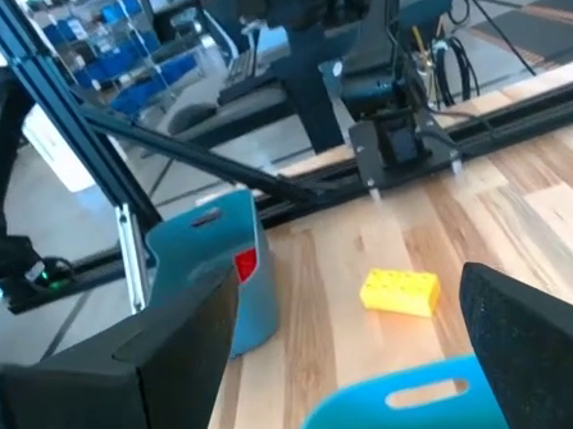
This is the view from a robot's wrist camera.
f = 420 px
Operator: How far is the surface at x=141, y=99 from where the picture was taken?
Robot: 561.7 cm
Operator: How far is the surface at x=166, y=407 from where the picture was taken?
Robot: 6.9 cm
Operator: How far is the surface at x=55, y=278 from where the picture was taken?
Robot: 67.6 cm
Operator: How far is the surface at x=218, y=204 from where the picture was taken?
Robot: 53.2 cm
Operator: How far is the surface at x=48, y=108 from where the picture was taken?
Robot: 49.6 cm
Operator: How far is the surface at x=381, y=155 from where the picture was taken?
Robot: 54.7 cm
